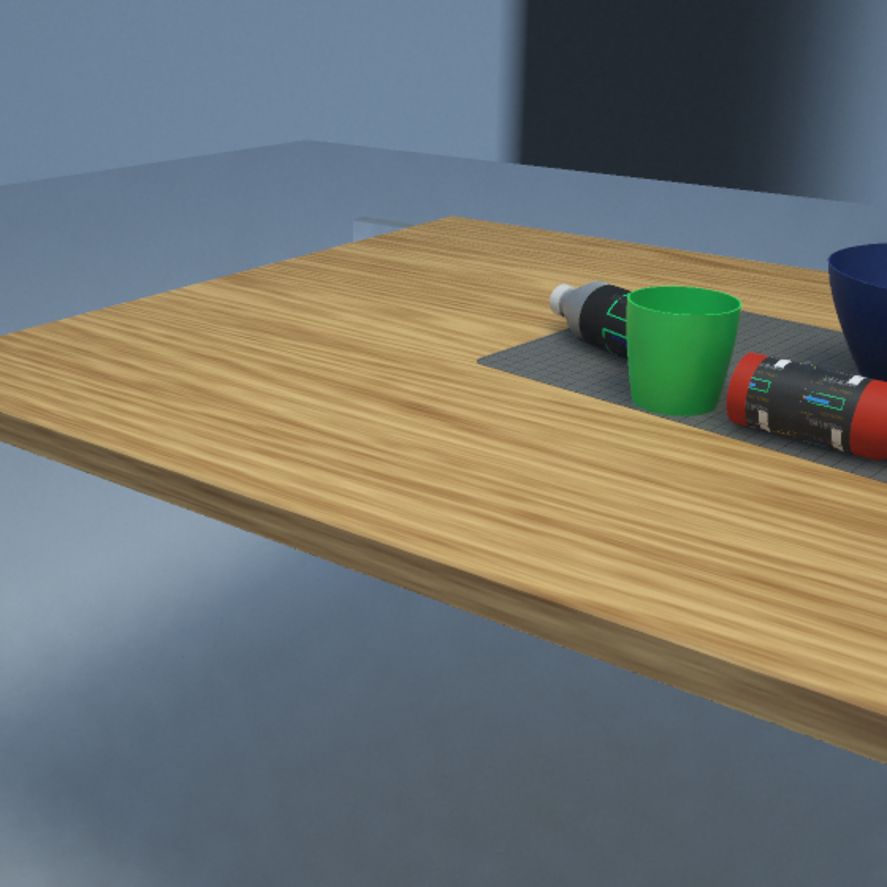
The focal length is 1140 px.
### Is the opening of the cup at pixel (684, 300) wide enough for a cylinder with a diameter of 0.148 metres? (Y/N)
N

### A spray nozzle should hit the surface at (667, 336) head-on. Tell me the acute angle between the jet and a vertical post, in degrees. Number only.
86

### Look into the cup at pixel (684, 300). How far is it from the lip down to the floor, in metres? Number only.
0.078

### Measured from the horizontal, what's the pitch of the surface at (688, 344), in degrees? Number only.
85

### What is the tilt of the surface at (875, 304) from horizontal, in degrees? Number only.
75

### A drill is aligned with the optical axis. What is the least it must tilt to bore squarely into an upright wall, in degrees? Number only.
22

